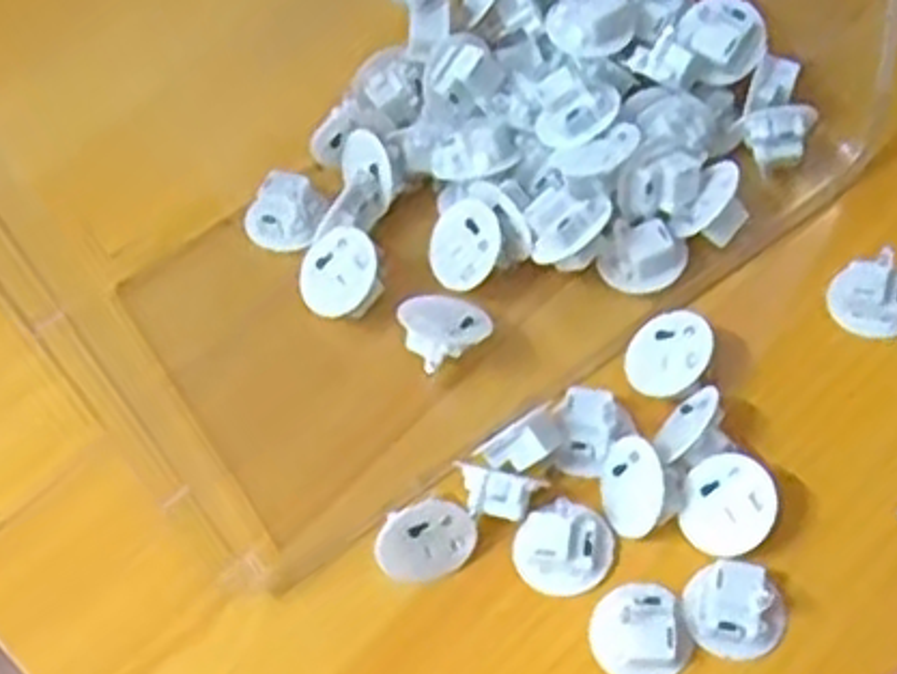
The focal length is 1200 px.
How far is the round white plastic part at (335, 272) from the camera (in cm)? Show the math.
Opposite edges: (340, 226), (340, 319)
True size: about 3.4 cm
Size in the image = 319 - 226 = 93 px
Distance from the camera = focal length * true size / size in the image = 1200 * 3.4 / 93 = 43.9 cm
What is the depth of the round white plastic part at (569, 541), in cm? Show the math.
Opposite edges: (512, 547), (616, 547)
True size: about 3.4 cm
Size in the image = 616 - 512 = 104 px
Distance from the camera = focal length * true size / size in the image = 1200 * 3.4 / 104 = 39.2 cm
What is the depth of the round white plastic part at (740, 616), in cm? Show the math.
Opposite edges: (682, 611), (787, 611)
True size: about 3.4 cm
Size in the image = 787 - 682 = 105 px
Distance from the camera = focal length * true size / size in the image = 1200 * 3.4 / 105 = 38.9 cm
